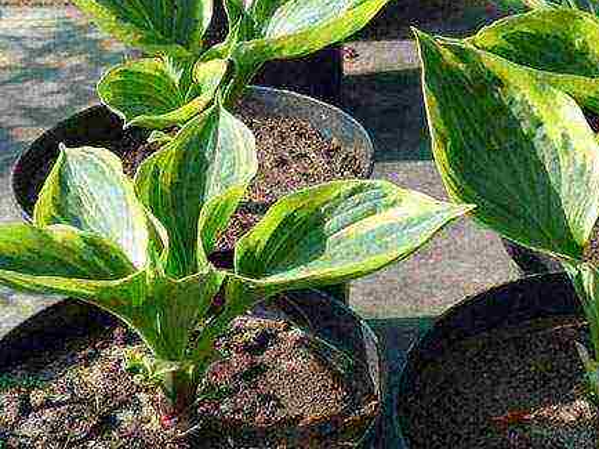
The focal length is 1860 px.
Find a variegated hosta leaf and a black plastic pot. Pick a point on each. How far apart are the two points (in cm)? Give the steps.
Variegated hosta leaf: pixel (338, 234), depth: about 85.6 cm
Black plastic pot: pixel (111, 129), depth: about 115.6 cm
Offset in the image plane: about 16.3 cm
Depth offset = 115.6 - 85.6 = 30.0 cm
Total distance = sqrt(offset in the image plane^2 + depth offset^2) = sqrt(16.3^2 + 30.0^2) = 34.1 cm
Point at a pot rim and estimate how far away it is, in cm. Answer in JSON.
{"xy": [102, 108], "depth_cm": 114.5}
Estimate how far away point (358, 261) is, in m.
0.830
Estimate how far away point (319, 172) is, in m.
1.131
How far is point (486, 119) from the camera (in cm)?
86.9
